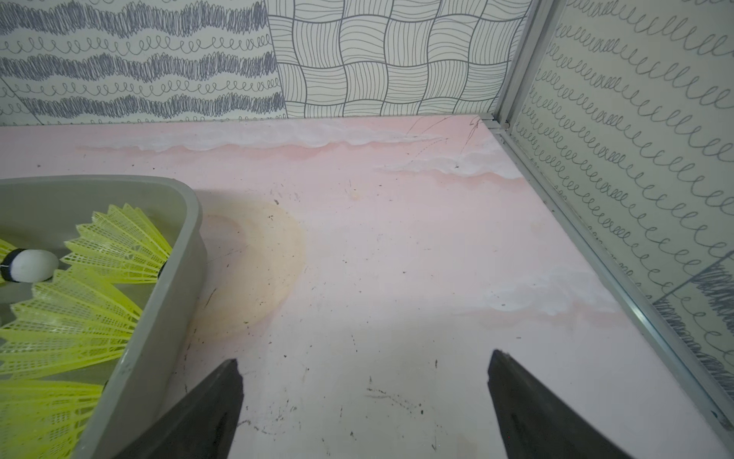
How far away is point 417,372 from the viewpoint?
0.598 ft

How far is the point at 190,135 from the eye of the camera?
38.7cm

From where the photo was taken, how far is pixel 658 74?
24.9 cm

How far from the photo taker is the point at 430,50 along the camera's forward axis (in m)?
0.406

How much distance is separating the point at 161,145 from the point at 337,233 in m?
0.306

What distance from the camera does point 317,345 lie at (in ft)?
0.634

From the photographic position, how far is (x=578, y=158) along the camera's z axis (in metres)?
0.340

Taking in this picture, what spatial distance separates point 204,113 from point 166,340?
40.5cm

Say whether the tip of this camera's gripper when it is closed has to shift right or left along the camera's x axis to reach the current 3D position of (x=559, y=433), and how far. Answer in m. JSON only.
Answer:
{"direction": "right", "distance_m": 0.047}

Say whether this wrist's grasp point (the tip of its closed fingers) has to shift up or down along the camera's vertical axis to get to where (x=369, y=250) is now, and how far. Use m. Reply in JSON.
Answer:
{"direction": "up", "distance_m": 0.027}

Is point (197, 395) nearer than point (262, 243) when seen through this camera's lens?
Yes

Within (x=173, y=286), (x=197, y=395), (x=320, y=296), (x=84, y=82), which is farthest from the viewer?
(x=84, y=82)

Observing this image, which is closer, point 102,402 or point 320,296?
point 102,402

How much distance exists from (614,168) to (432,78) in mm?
280

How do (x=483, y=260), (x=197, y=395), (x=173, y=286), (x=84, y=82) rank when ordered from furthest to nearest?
(x=84, y=82) > (x=483, y=260) > (x=173, y=286) > (x=197, y=395)

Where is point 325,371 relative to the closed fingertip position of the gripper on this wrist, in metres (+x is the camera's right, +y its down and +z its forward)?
(-0.027, 0.047, 0.087)

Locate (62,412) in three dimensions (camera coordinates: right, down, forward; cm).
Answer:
(-15.8, 9.2, 13.4)

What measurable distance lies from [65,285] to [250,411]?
0.137 meters

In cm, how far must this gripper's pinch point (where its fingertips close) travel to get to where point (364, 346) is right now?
10.4

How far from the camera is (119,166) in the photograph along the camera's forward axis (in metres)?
0.335

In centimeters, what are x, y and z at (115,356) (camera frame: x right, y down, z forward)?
(-16.3, 8.1, 16.8)

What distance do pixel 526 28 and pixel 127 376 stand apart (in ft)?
1.866

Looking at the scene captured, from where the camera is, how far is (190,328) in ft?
0.652

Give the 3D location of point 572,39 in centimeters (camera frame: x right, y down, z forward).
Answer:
(28.0, -23.0, 34.2)

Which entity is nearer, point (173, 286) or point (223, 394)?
point (223, 394)

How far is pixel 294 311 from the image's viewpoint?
210mm

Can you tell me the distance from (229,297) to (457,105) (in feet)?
1.521
